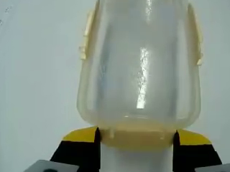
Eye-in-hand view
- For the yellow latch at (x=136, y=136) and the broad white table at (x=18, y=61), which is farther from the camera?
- The broad white table
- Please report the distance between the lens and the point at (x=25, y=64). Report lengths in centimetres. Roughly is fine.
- 25 centimetres
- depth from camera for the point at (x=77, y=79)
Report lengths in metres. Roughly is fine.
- 0.23 metres
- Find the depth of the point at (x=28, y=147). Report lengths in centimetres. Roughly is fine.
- 21 centimetres
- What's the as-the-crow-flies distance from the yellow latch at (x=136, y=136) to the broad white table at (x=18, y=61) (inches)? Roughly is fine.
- 10 inches
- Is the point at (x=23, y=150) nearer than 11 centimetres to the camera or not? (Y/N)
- N
